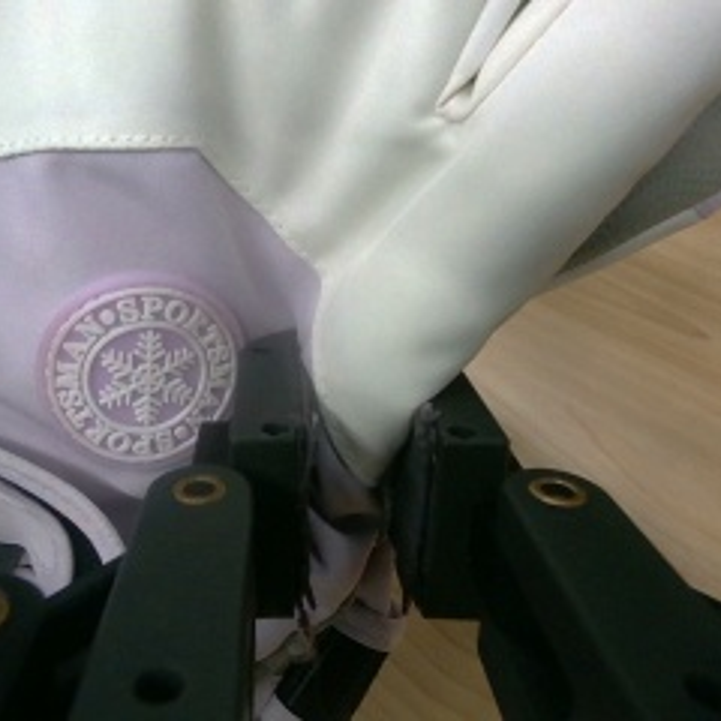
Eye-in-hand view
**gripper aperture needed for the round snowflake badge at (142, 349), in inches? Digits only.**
1.0

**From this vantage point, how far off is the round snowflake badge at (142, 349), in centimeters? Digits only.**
8.6

